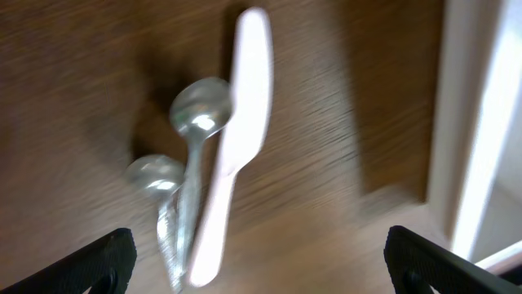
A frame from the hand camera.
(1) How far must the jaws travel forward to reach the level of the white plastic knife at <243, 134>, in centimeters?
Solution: 5.9 cm
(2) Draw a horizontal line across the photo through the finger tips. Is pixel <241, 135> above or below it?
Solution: above
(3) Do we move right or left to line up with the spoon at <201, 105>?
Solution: left
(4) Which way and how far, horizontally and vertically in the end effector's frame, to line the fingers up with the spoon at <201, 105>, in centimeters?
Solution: 2.4 cm to the left, 3.9 cm up
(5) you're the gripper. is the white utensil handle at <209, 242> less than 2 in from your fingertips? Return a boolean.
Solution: false
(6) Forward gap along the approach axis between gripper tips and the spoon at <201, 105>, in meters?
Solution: 0.038 m
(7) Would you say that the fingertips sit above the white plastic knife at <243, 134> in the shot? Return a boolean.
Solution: false
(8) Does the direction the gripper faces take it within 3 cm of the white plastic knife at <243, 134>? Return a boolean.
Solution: true
